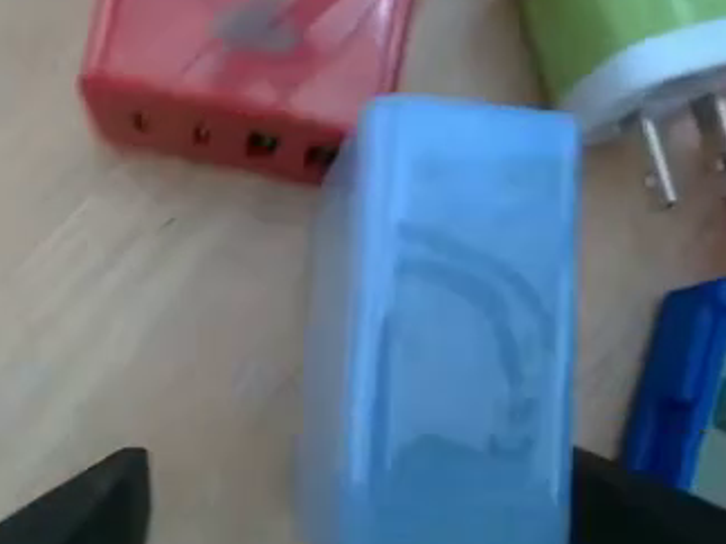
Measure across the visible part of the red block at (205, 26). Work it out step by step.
True size ≈ 4.2 cm
Opposite edges: (100, 6), (398, 63)
Size in pixels = √((398 − 100)² + (63 − 6)²) = 303 px
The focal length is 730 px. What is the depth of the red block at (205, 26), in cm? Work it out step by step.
Depth = focal length × true size / size in pixels = 730 × 4.2 / 303 = 10.1 cm
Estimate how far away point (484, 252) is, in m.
0.082
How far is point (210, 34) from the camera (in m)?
0.100
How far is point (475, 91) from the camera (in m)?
0.136
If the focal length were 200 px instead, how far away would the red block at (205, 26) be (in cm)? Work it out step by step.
Depth = focal length × true size / size in pixels = 200 × 4.2 / 303 = 2.8 cm
